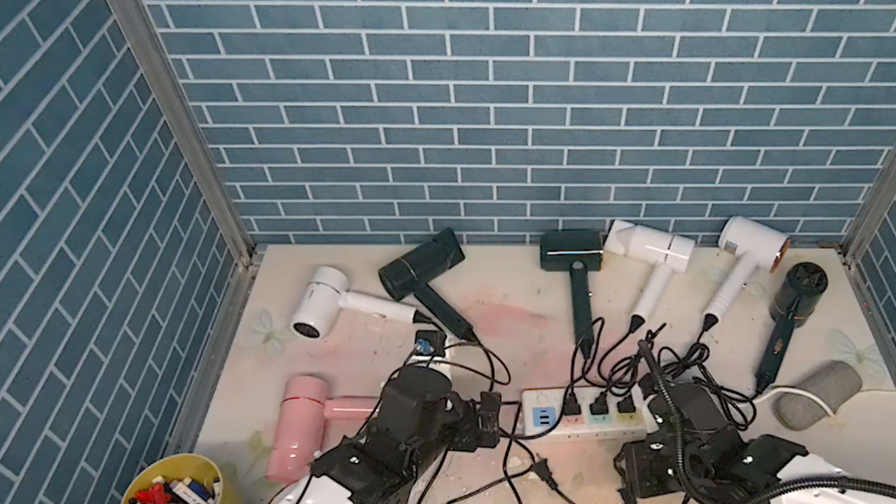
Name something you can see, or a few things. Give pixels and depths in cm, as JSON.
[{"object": "dark teal round hair dryer", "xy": [794, 304], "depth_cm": 107.3}, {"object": "white boxy hair dryer", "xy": [650, 292], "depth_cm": 112.9}]
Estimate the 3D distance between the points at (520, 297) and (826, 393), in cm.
52.9
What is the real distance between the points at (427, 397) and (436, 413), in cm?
2.8
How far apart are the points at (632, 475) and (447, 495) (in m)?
0.284
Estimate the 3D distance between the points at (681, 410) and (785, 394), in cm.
42.4
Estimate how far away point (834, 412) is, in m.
0.993
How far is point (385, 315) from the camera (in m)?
1.102
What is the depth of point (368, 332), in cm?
110.7
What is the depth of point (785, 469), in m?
0.601
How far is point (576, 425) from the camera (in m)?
0.957
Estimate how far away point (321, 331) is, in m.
1.068
